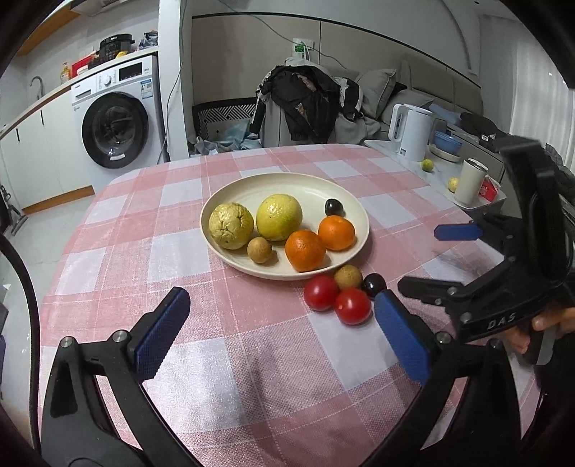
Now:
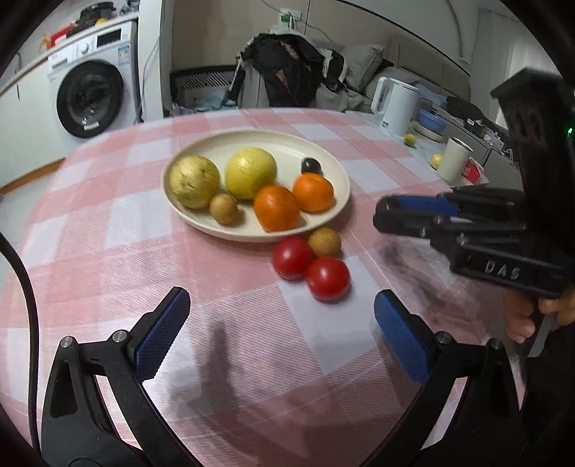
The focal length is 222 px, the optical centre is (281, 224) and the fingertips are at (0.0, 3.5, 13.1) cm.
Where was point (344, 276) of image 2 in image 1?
[365, 305]
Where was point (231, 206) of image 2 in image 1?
[266, 248]
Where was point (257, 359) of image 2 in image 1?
[288, 378]
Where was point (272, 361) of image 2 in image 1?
[301, 380]
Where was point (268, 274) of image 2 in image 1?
[299, 307]
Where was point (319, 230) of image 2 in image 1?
[343, 267]
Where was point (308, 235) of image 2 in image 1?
[334, 272]
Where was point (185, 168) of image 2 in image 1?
[223, 214]
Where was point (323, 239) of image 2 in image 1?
[347, 274]
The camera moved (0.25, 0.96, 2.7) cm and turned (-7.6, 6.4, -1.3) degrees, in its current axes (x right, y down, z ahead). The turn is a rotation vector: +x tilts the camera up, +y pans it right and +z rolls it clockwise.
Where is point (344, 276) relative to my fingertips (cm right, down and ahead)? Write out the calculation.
Same point in image 1: (365, 305)
Lens distortion: too large to triangulate
Depth ≈ 14.4 cm
Right of the camera ≈ 4.3 cm
Down from the camera ≈ 3.6 cm
Offset = (right, down, depth) − fingertips = (4.3, 3.6, 14.4) − (0.0, 3.5, 13.1) = (4.3, 0.1, 1.3) cm
Would the fingertips close on that exact spot? maybe
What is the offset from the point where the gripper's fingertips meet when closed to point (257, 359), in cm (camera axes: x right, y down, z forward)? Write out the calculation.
Same point in image 1: (288, 378)
Lens distortion: too large to triangulate
Depth ≈ 12.0 cm
Right of the camera ≈ -1.5 cm
Down from the camera ≈ 8.5 cm
Offset = (right, down, depth) − fingertips = (-1.5, 8.5, 12.0) − (0.0, 3.5, 13.1) = (-1.5, 5.0, -1.1) cm
Would the fingertips close on that exact spot? no
